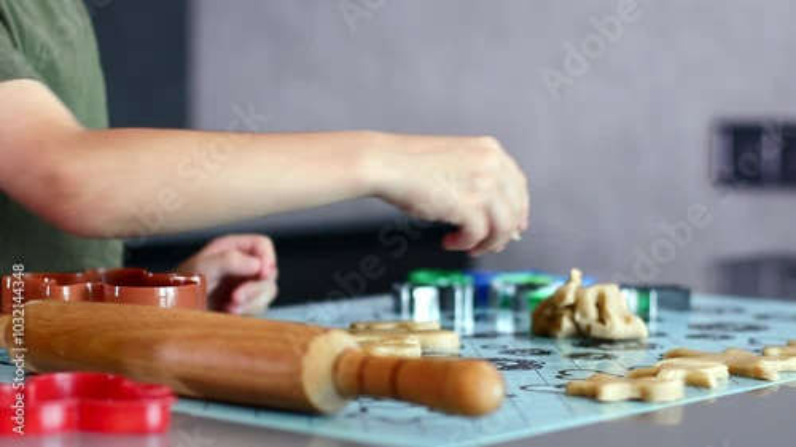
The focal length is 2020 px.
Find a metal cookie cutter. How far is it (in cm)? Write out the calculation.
Location: (437, 298)
Endpoints: (394, 288), (472, 306)
Size in the image = sqrt((472 - 394)^2 + (306 - 288)^2) = 80 px
True size: about 6.0 cm
Depth = focal length * true size / size in the image = 2020 * 6.0 / 80 = 151.5 cm
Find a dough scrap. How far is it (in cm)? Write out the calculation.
Location: (586, 312)
Endpoints: (535, 309), (643, 322)
Size in the image = sqrt((643 - 535)^2 + (322 - 309)^2) = 109 px
True size: about 7.3 cm
Depth = focal length * true size / size in the image = 2020 * 7.3 / 109 = 135.3 cm
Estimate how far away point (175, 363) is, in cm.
108.4
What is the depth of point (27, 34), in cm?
140.0
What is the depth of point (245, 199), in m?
1.171
